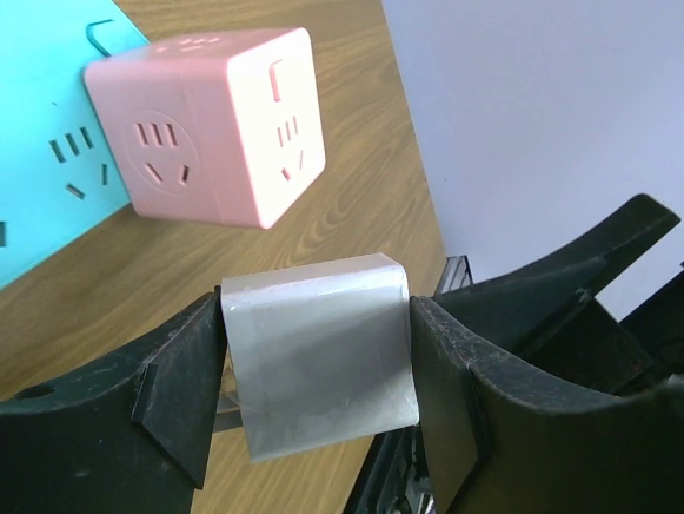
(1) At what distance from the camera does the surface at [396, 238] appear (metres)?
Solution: 0.497 metres
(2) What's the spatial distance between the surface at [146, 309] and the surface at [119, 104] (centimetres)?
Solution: 9.8 centimetres
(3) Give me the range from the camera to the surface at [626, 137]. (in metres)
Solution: 0.532 metres
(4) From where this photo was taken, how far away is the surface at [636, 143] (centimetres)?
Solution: 53.1 centimetres
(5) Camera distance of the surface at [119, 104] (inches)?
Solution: 6.0 inches
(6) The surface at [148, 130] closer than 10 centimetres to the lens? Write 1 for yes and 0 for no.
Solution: 0
